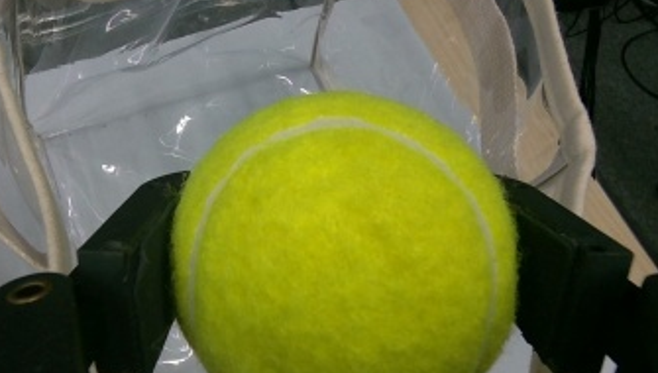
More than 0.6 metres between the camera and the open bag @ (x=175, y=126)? Nope.
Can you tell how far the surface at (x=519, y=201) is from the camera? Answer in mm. 89 millimetres.
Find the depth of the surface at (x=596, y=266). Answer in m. 0.071 metres.
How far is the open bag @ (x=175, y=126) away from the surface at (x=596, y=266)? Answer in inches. 12.6 inches.
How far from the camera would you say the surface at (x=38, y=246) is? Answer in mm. 285 millimetres.
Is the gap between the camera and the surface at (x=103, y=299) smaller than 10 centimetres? Yep.
